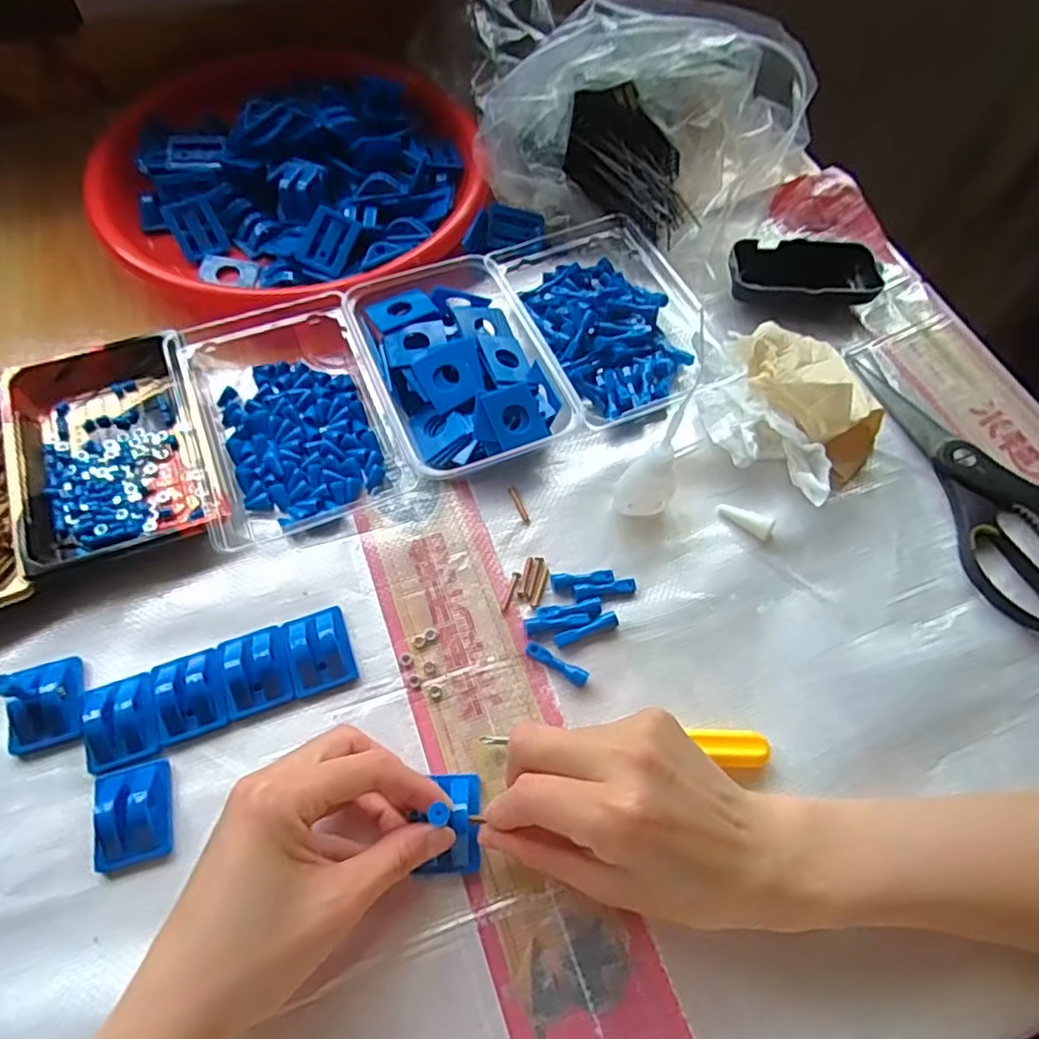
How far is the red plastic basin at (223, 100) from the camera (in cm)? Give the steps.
Opposite edges: (85, 214), (475, 125)
True span ~ 32.0 cm
Span in pixels = sqrt((475 - 85)**2 + (214 - 125)**2) = 400 px
Focal length ~ 660 px
Distance = focal length * true span / span in pixels = 660 * 32.0 / 400 = 52.8 cm
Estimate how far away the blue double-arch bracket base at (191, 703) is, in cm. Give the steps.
Opposite edges: (184, 657), (198, 737)
True span ~ 4.3 cm
Span in pixels = sqrt((198 - 184)**2 + (737 - 657)**2) = 81 px
Distance = focal length * true span / span in pixels = 660 * 4.3 / 81 = 35.0 cm
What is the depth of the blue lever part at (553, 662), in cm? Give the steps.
Opposite edges: (526, 646), (588, 683)
True span ~ 4.0 cm
Span in pixels = sqrt((588 - 526)**2 + (683 - 646)**2) = 72 px
Distance = focal length * true span / span in pixels = 660 * 4.0 / 72 = 36.7 cm
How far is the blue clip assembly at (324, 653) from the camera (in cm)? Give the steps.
Opposite edges: (308, 615), (329, 691)
True span ~ 4.3 cm
Span in pixels = sqrt((329 - 308)**2 + (691 - 615)**2) = 79 px
Distance = focal length * true span / span in pixels = 660 * 4.3 / 79 = 35.9 cm
